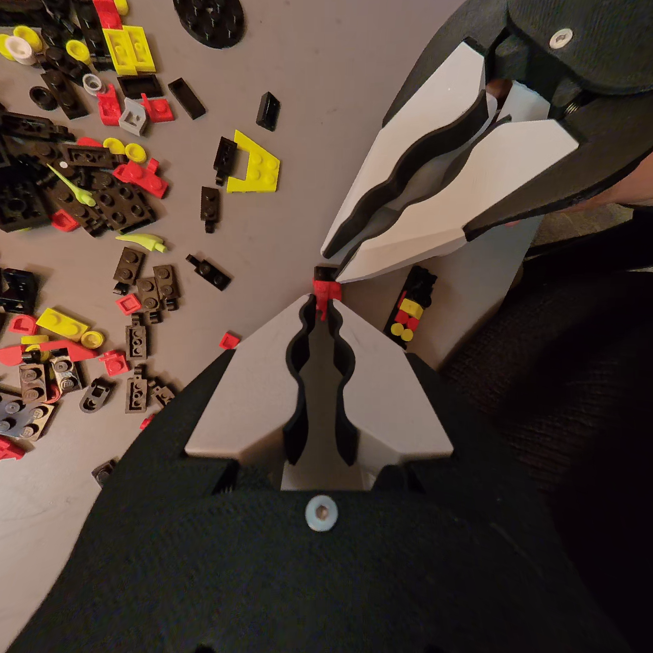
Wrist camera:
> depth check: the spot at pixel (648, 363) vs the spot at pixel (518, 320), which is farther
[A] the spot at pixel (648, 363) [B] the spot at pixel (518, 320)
B
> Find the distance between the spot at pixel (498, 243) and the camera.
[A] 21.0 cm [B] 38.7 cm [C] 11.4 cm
A
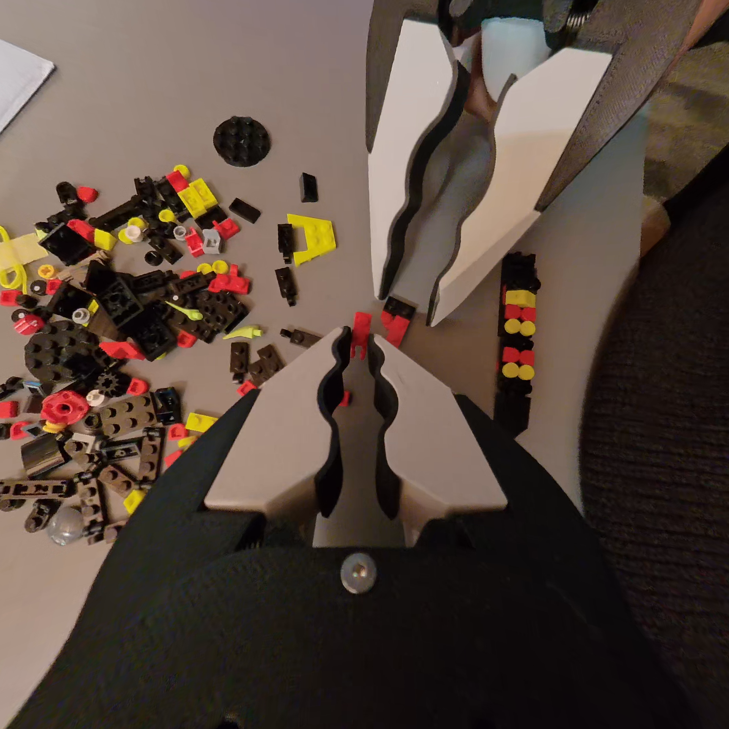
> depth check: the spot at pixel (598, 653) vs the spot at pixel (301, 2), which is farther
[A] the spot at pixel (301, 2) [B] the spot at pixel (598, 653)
A
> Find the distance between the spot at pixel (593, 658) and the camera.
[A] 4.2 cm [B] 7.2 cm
A
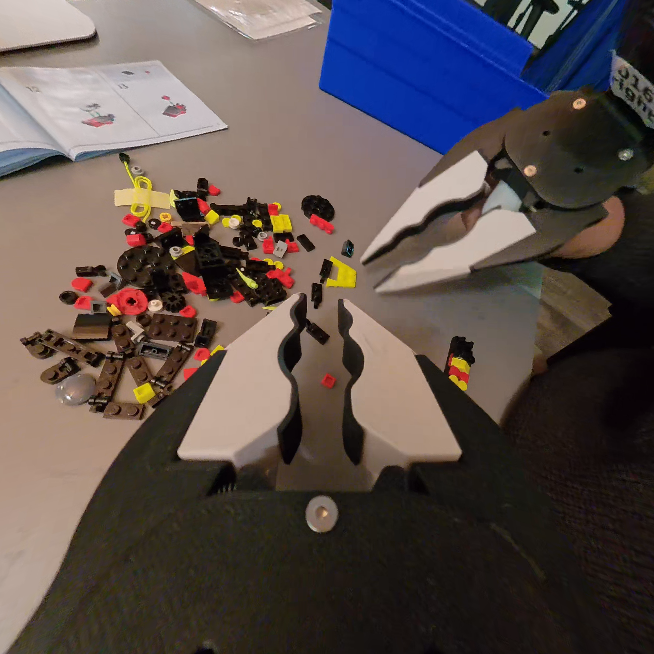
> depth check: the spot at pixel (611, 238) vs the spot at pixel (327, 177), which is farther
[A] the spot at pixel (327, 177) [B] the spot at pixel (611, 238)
A
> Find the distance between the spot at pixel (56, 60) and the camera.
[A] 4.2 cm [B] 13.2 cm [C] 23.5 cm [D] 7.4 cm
C
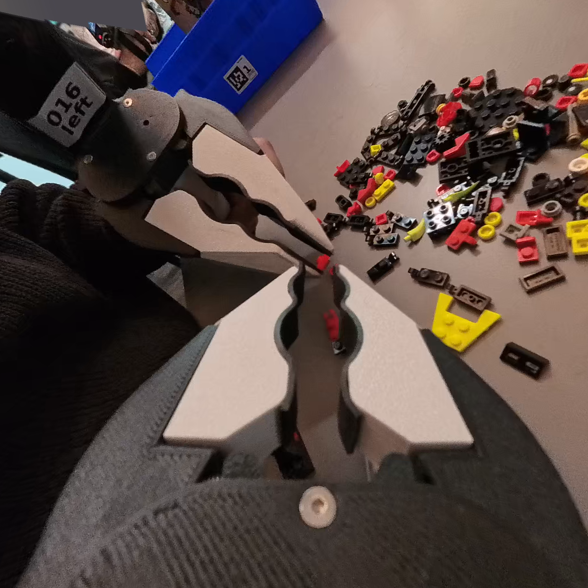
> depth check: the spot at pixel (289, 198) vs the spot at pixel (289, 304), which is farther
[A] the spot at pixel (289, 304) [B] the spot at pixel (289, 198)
B
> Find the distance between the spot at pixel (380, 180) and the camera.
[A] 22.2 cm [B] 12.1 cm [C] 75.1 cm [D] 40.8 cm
A
